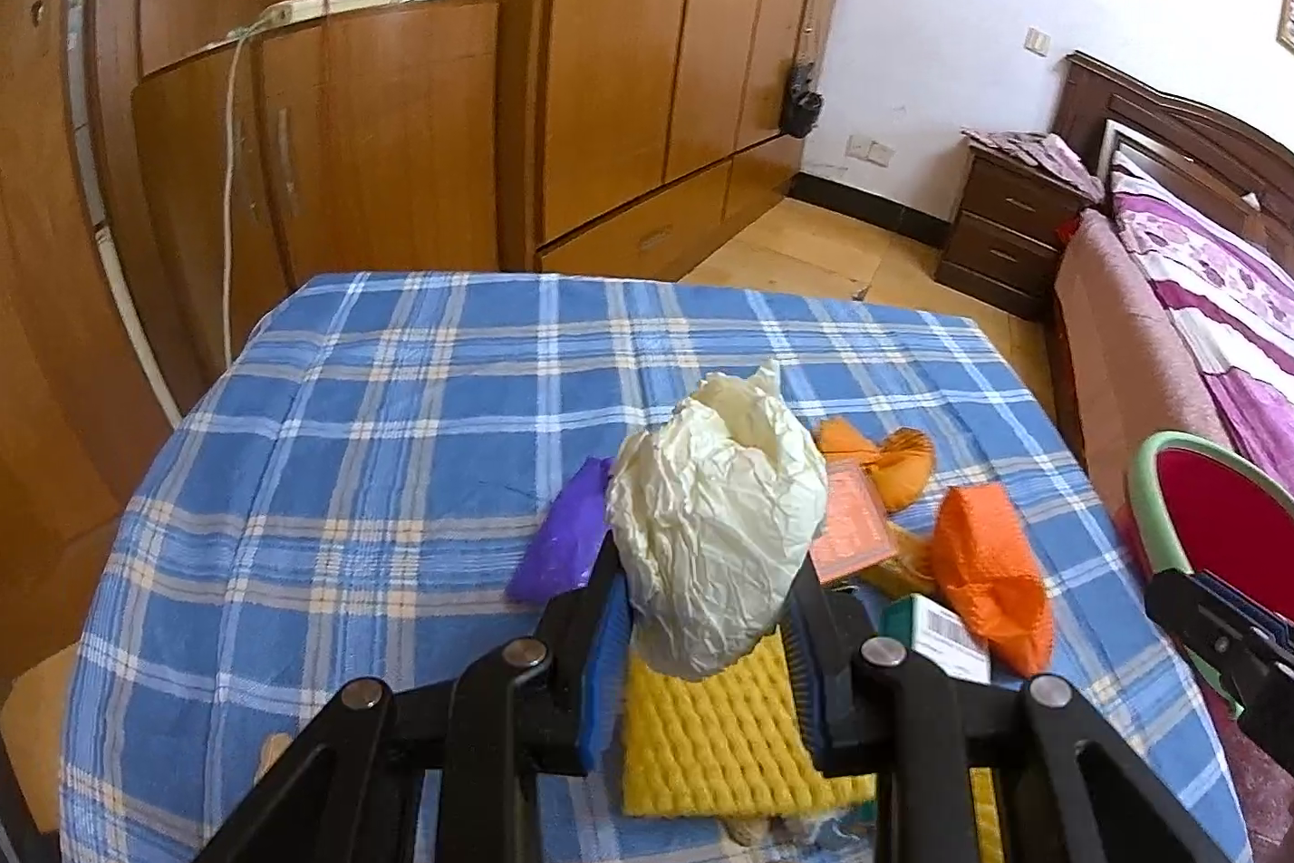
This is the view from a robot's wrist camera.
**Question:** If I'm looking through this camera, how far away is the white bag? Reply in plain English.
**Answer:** The depth of the white bag is 0.097 metres.

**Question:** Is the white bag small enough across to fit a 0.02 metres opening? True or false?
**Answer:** false

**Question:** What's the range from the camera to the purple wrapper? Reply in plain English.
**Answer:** From where the picture was taken, the purple wrapper is about 0.206 metres away.

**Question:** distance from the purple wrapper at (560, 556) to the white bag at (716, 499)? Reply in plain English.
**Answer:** The Euclidean distance from the purple wrapper at (560, 556) to the white bag at (716, 499) measures 0.131 metres.

